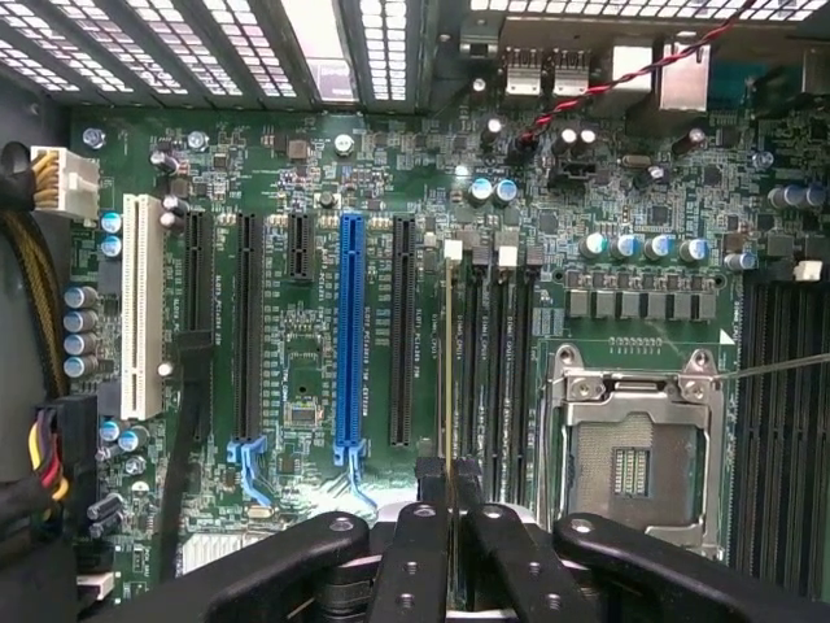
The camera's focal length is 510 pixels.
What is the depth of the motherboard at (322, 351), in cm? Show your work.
Physical size ≈ 26.9 cm
Edges: (73, 354), (740, 347)
Size in pixels = √((740 − 73)² + (354 − 347)²) = 667 px
Distance = focal length × physical size ÷ size in pixels = 510 × 26.9 ÷ 667 = 20.6 cm
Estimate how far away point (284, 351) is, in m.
0.208
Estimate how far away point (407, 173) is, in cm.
20.6
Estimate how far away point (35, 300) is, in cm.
19.1
